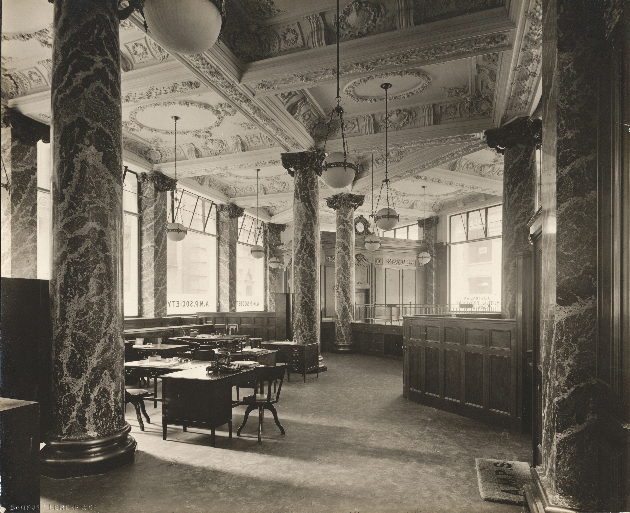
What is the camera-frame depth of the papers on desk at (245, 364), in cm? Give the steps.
Edge pixels: (231, 363), (260, 363)
Real size across the line of sight: about 39.8 cm
Size in pixels = 260 - 231 = 29 px
Focal length: about 450 px
Depth = focal length * real size / size in pixels = 450 * 39.8 / 29 = 617.6 cm
